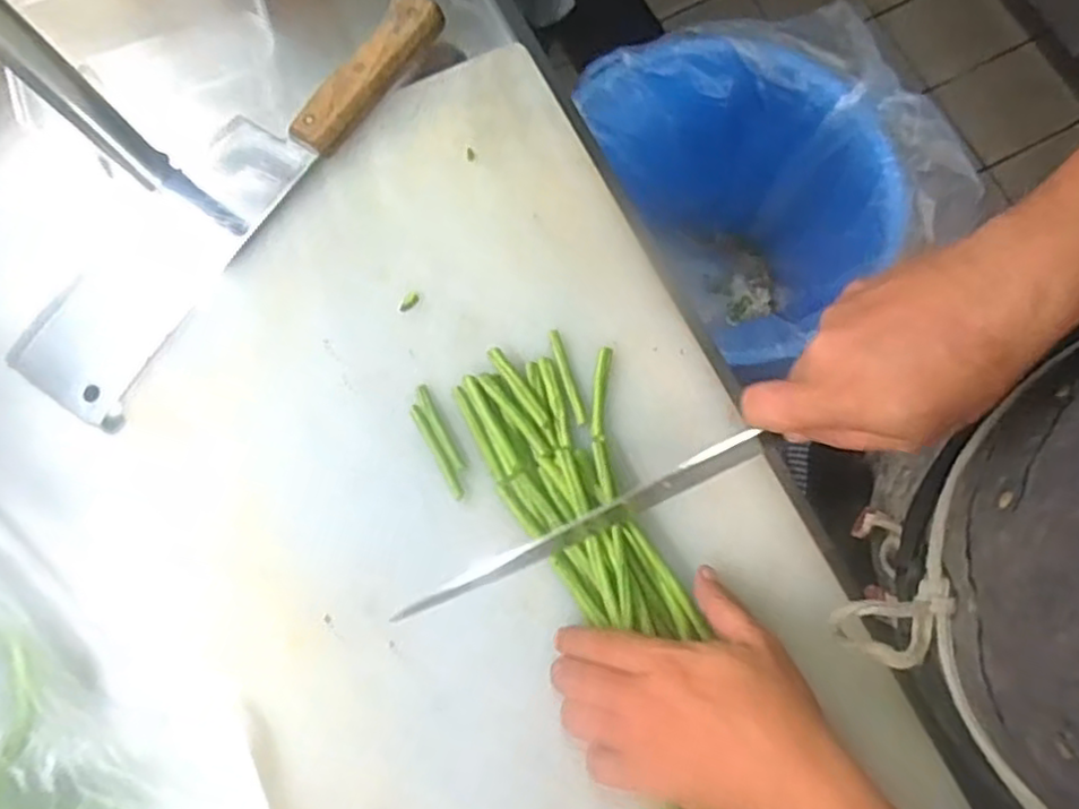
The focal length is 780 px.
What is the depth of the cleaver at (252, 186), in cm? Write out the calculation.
Edges: (406, 0), (61, 408)
Actual size ~ 35.9 cm
Apparent size = sqrt((406 - 61)**2 + (408 - 0)**2) = 534 px
Distance from the camera = focal length * actual size / apparent size = 780 * 35.9 / 534 = 52.4 cm
